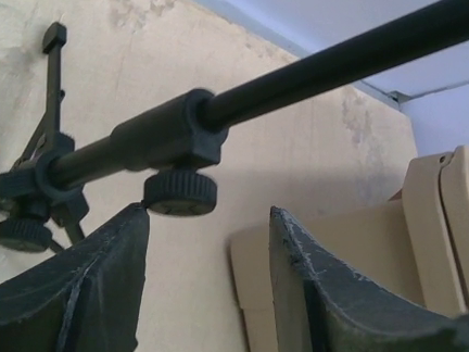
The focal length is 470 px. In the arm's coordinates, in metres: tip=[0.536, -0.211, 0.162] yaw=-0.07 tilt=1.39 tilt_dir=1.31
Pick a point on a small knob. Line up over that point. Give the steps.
Small knob: at (180, 191)
Spot straight below the gripper: (8, 275)
Gap right in the picture: about -0.019 m (measured parallel to the ground, though from here the point appears right of the landing spot)
Gap up in the picture: about 0.001 m
Picture right, in the arm's axes = (cos(yaw), sin(yaw)) = (cos(-0.07), sin(-0.07)) = (0.998, -0.070)
Picture up, in the arm's axes = (-sin(yaw), cos(yaw)) = (0.070, 0.998)
Move = gap right * picture right + gap up * picture up = -0.019 * (0.998, -0.070) + 0.001 * (0.070, 0.998) = (-0.019, 0.002) m
Target = tip + move = (0.536, -0.211) + (-0.019, 0.002) = (0.517, -0.209) m
Length of the move = sqrt((-0.019)^2 + 0.002^2) = 0.019 m
Already lined up (within 0.02 m)? 0.019 < 0.02, so yes
